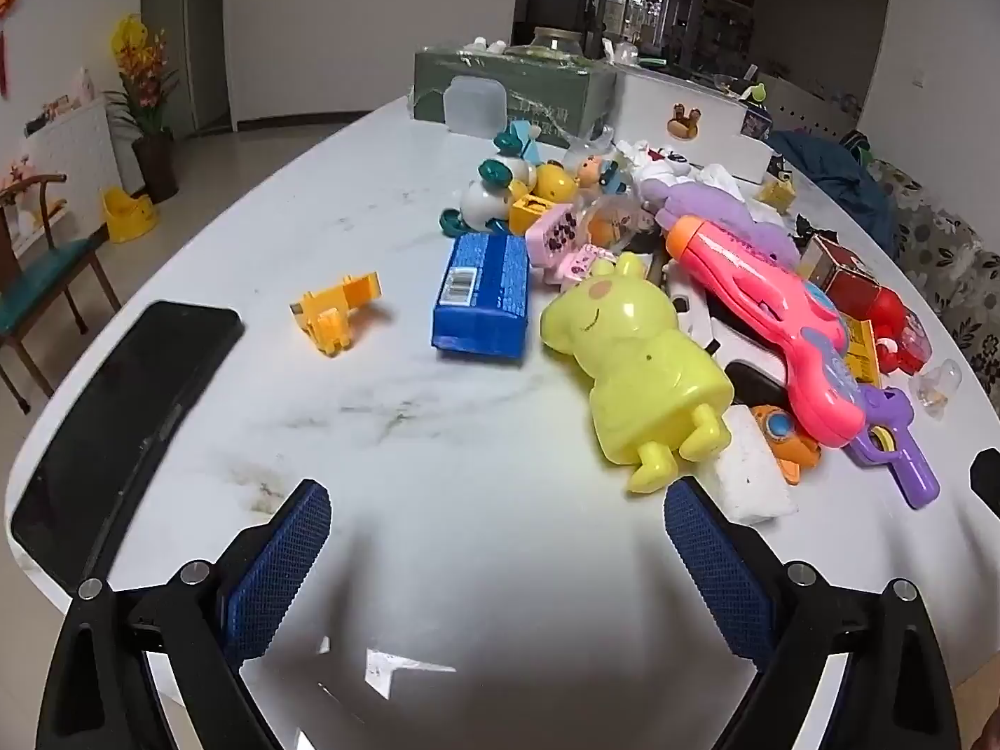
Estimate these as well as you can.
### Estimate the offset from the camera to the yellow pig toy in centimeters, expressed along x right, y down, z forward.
(4.5, -0.2, 14.4)

